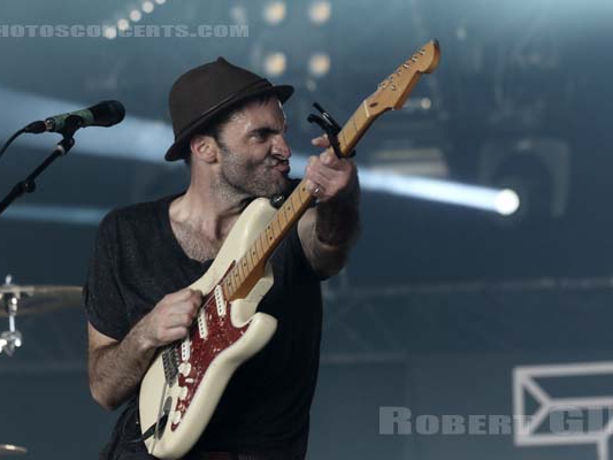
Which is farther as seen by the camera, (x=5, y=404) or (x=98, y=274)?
(x=5, y=404)

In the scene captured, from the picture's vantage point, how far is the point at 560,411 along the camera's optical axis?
34.7ft

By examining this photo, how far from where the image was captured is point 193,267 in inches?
183

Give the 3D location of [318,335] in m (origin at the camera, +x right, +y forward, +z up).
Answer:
(0.02, 4.54, -0.21)

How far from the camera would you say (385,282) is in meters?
11.5

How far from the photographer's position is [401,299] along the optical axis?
11.5m

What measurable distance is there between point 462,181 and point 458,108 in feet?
1.25

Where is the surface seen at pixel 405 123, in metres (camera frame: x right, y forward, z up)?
(0.49, 11.32, 0.53)

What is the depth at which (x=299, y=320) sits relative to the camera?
14.7 ft

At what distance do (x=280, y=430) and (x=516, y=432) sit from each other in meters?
6.51

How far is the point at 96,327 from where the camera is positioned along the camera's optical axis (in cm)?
471

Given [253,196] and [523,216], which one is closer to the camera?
[253,196]

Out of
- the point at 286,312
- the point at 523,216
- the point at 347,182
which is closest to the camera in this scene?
the point at 347,182

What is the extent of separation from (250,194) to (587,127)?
6623mm

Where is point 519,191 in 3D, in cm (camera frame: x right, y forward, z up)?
(104, 1107, 19)

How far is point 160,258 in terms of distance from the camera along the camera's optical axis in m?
4.67

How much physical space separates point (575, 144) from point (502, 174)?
40cm

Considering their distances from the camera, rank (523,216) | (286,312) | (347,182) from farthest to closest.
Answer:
(523,216)
(286,312)
(347,182)

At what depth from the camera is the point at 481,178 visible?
11129 mm

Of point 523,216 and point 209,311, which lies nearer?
point 209,311

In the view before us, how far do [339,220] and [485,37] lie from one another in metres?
7.17

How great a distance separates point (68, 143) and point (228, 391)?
56 cm

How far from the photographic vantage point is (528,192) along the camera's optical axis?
11059mm
